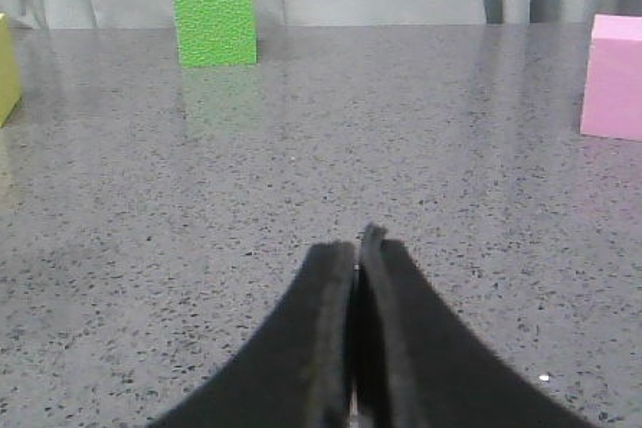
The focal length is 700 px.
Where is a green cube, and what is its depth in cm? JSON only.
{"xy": [215, 18], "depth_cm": 55.3}
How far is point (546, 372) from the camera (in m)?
0.23
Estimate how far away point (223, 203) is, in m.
0.35
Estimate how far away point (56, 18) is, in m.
0.70
